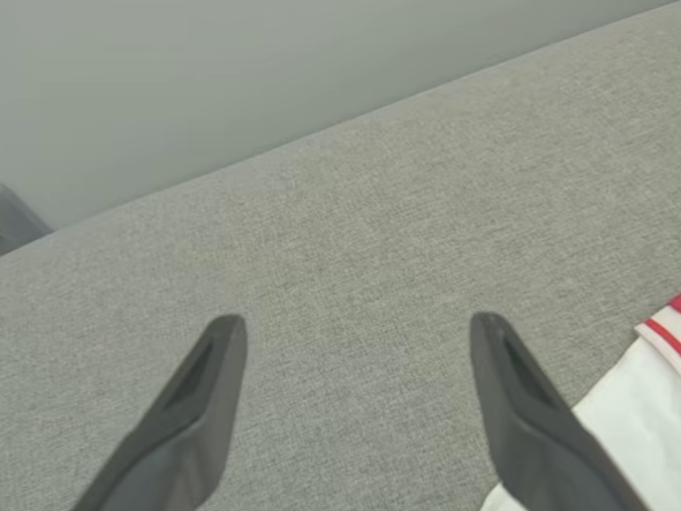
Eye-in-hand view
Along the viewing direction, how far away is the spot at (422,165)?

0.319m

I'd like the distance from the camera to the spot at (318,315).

0.269m

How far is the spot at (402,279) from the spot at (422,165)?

0.079m

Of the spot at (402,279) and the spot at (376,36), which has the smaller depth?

the spot at (402,279)

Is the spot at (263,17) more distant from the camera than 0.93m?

no

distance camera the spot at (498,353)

0.093m

